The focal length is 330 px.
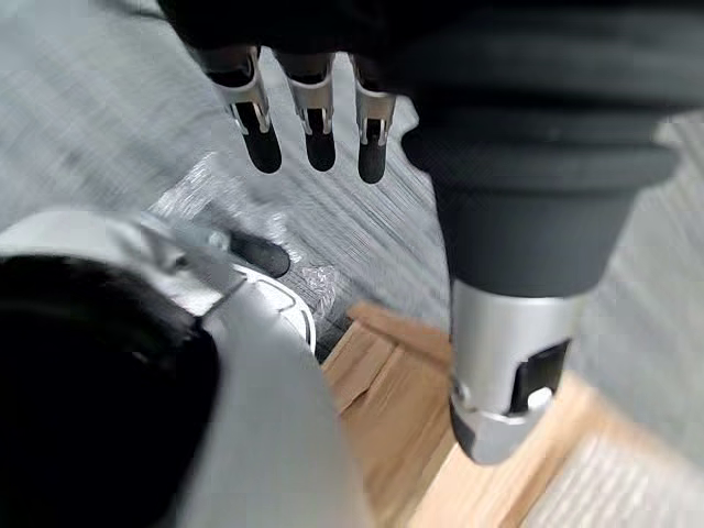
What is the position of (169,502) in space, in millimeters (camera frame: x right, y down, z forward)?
(-74, 88, 128)

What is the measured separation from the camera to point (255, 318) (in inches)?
7.93

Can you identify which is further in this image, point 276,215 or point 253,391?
point 276,215

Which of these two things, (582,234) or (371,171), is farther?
(371,171)

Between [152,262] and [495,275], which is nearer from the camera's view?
[495,275]

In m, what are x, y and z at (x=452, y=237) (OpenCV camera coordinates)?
(0.021, -0.008, 0.075)

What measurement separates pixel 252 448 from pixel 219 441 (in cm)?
1.4

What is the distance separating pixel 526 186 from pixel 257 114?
0.124 m

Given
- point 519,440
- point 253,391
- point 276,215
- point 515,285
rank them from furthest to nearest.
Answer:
1. point 276,215
2. point 253,391
3. point 519,440
4. point 515,285

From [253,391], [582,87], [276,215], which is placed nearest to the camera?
[582,87]

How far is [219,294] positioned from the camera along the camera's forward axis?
21.3cm

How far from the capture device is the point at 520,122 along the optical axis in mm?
56

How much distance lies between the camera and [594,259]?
0.069 meters

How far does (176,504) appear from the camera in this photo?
0.120m

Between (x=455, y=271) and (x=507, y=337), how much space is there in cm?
1.9

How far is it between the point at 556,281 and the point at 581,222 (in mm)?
13

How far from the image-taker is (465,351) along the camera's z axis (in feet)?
0.285

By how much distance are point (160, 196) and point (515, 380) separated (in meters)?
0.755

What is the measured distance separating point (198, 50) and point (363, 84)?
2.41 inches

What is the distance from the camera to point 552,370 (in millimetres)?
83

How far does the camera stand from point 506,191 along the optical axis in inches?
2.45

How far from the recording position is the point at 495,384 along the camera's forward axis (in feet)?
0.282

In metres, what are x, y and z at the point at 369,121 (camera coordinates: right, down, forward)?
(0.004, -0.070, 0.153)
